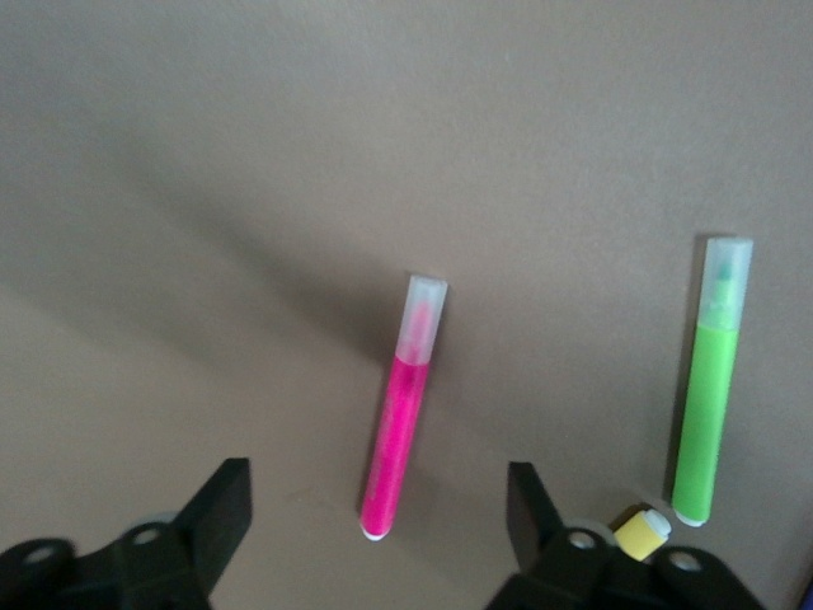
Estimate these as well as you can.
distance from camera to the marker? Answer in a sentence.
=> The marker has a depth from the camera of 216 mm.
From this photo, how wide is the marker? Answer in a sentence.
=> The marker is approximately 16 mm in width.
